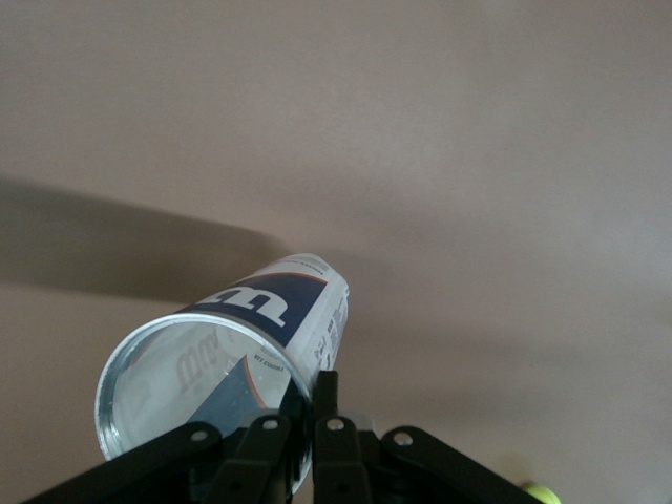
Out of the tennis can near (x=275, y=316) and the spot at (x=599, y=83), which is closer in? The tennis can near (x=275, y=316)
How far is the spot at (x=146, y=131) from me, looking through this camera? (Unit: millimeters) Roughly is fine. 296mm
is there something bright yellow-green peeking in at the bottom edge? yes, a bit of something yellow-green shows at the bottom right.
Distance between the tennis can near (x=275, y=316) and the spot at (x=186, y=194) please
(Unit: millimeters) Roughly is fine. 209mm
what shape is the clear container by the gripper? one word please cylinder
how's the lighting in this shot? it's fairly dim, with soft shadows on the plain surface behind.
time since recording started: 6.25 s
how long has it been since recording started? it's been 6.25 s since recording started.
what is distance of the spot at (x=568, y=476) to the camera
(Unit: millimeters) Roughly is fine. 765mm
